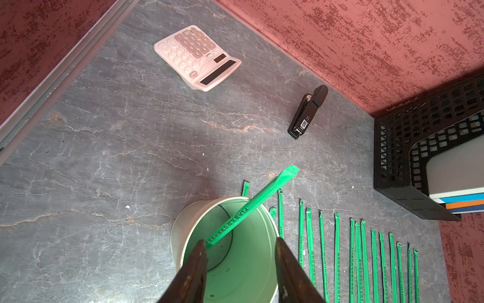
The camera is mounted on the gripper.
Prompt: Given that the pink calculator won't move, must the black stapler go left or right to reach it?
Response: left

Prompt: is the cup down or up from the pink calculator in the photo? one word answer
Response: down

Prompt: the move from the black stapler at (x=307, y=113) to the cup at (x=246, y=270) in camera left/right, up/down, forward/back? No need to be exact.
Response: left by 16 cm, down by 23 cm and back by 20 cm

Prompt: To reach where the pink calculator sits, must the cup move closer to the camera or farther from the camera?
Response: farther

